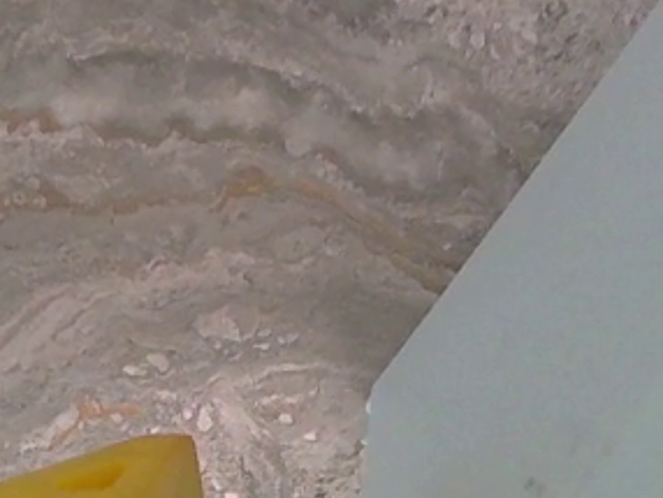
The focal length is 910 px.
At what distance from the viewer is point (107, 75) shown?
221mm

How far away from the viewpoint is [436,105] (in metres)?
0.219

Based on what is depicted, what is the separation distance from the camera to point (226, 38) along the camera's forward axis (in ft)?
0.726

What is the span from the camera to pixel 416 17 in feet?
0.724

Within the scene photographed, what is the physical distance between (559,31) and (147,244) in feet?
0.371

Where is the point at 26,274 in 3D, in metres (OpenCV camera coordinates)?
(-0.071, 0.005, 0.218)

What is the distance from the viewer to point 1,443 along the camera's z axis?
0.708ft

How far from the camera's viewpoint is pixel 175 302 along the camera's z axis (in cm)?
21.7

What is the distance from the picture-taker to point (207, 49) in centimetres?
22.1

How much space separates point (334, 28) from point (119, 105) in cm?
5.5

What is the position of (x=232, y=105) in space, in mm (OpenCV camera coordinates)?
(-24, -35, 220)

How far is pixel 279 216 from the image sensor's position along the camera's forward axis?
0.715ft

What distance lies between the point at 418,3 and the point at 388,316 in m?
0.077

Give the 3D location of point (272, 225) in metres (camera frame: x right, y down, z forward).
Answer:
(-0.014, -0.006, 0.218)

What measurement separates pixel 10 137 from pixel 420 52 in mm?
101

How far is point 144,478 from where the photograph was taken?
3.24 inches

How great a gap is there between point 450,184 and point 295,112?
4.1 cm

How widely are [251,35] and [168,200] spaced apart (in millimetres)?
45
